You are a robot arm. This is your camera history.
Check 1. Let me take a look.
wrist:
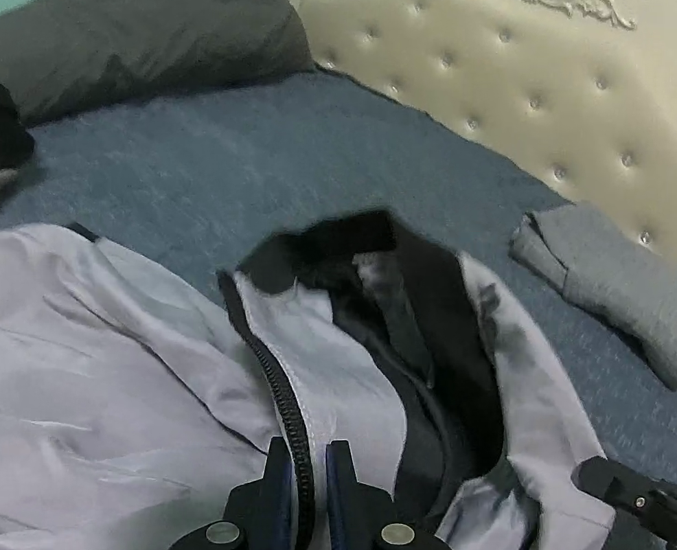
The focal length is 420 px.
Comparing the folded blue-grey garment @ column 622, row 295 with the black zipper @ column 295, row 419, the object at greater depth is the folded blue-grey garment.
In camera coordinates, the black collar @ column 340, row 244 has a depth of 20.6 cm.
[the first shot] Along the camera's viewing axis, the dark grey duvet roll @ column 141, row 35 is 57.2 cm out.
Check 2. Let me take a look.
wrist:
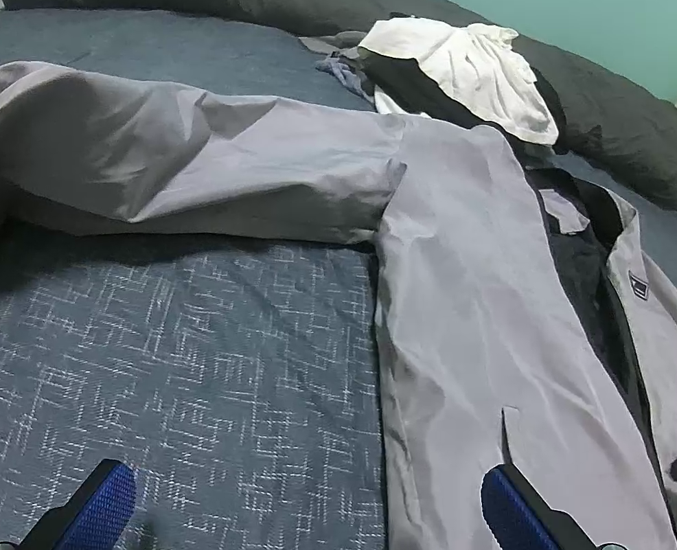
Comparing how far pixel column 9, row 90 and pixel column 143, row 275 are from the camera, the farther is pixel column 143, row 275.
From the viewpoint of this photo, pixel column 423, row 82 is 53.0 cm away.
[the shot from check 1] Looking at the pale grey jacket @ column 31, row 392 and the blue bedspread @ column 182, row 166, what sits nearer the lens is the pale grey jacket.
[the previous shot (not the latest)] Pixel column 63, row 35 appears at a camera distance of 49.8 cm.
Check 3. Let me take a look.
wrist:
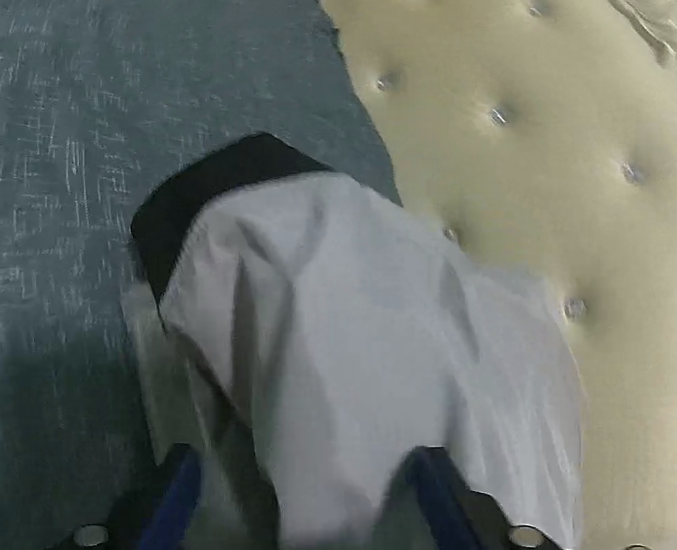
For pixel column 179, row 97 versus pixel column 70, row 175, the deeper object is pixel column 179, row 97.
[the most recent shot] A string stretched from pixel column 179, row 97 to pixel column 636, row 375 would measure 38.6 cm.
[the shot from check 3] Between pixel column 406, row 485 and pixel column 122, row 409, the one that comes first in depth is pixel column 406, row 485.
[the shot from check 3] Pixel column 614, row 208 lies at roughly 27.5 cm from the camera.
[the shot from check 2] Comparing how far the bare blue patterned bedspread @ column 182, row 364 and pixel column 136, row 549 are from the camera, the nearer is pixel column 136, row 549.
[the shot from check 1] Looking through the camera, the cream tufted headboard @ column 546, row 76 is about 58.0 cm away.
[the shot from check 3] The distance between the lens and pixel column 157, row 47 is 22.8 cm.
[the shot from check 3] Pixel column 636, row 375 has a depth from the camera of 27.6 cm.
